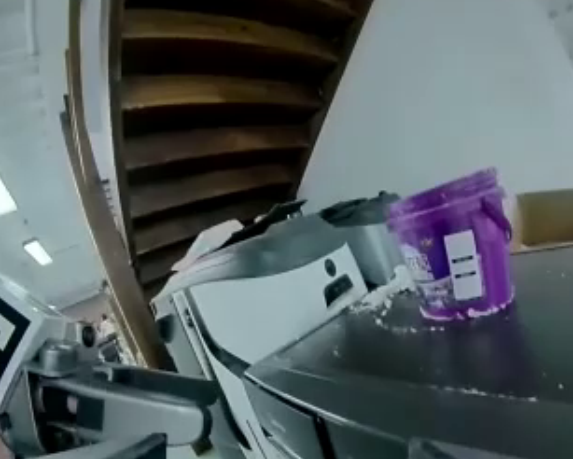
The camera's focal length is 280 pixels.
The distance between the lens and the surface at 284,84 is 158.6 cm.
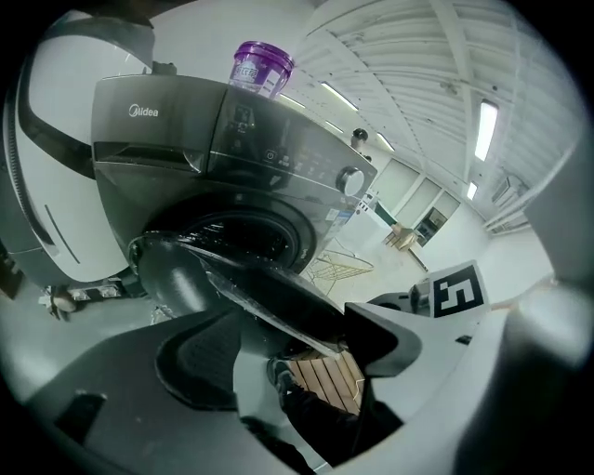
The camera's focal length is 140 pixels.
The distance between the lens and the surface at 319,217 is 34.2 cm.
